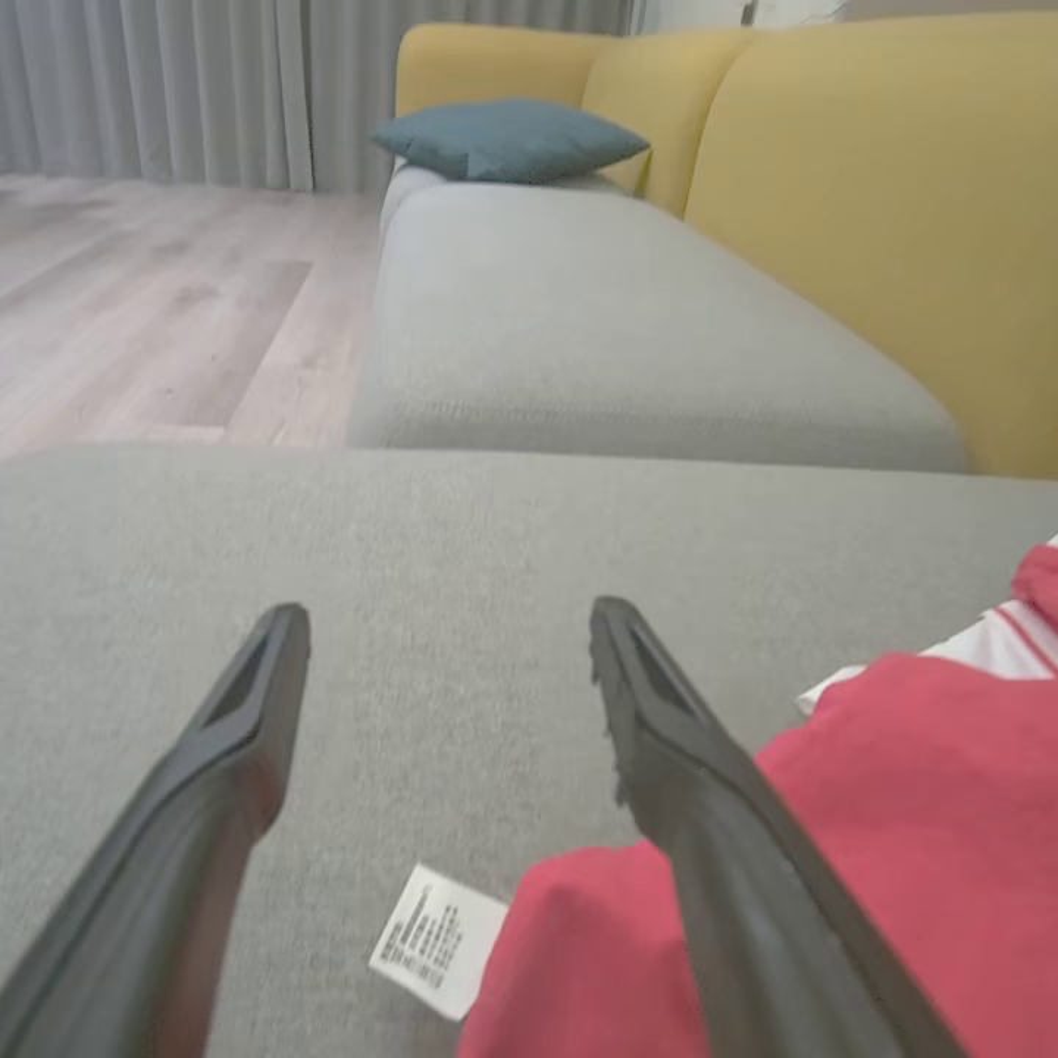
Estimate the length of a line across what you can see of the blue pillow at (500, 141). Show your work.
True size ≈ 63.4 cm
Edges: (375, 141), (645, 141)
Apparent size = 645 − 375 = 270 px
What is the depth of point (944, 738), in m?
0.199
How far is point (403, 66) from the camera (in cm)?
251.6
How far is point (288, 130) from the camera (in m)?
3.308
